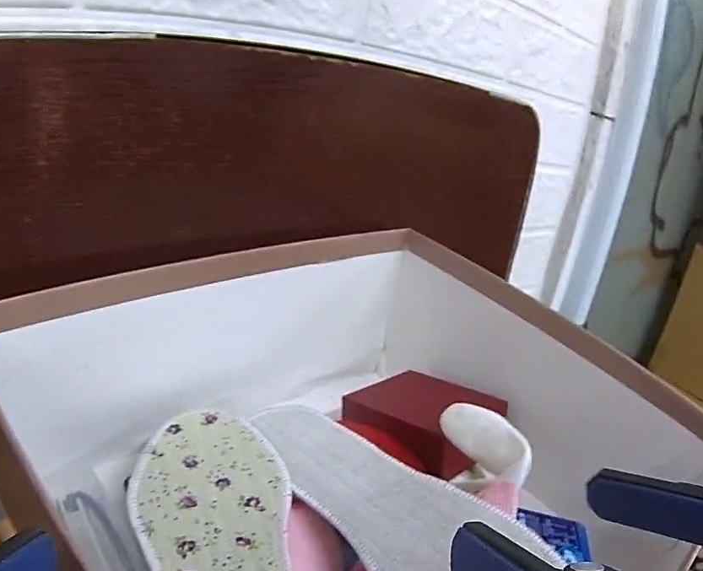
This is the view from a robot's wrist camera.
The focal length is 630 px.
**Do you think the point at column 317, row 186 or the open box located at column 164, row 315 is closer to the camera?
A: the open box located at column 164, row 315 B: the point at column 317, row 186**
A

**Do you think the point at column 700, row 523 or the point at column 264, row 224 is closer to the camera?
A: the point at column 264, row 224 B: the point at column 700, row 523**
B

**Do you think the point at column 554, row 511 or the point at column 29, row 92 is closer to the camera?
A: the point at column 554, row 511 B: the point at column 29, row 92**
B

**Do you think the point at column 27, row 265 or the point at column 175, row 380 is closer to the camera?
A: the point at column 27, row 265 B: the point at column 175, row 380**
A

